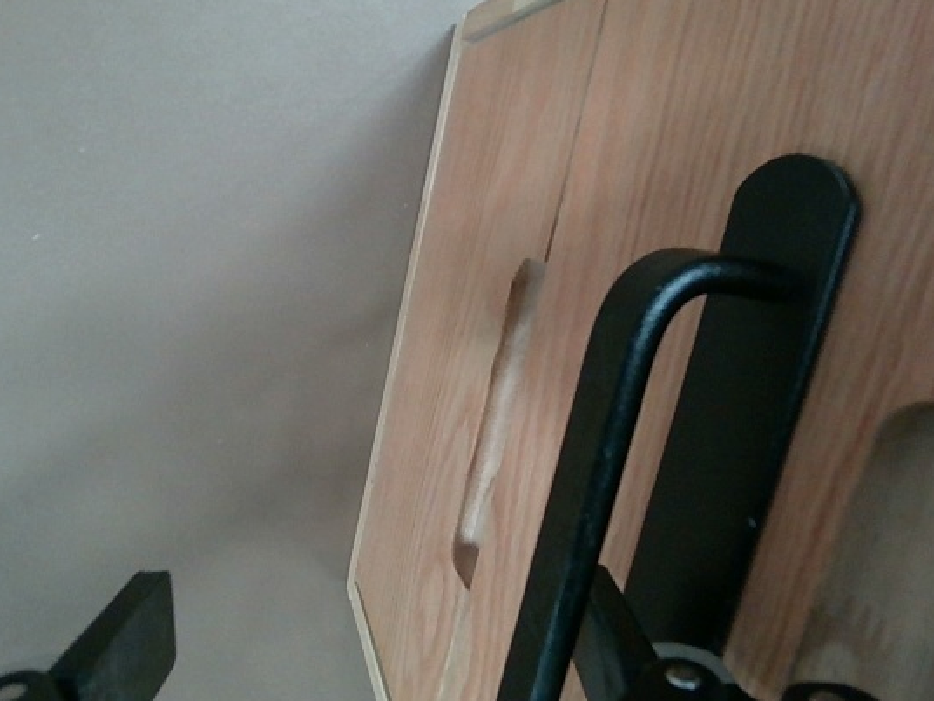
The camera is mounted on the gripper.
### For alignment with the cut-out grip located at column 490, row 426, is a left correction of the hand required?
no

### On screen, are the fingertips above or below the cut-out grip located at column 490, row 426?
below

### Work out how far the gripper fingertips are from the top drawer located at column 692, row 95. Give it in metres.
0.133

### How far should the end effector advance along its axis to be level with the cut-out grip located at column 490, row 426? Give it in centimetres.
8.3

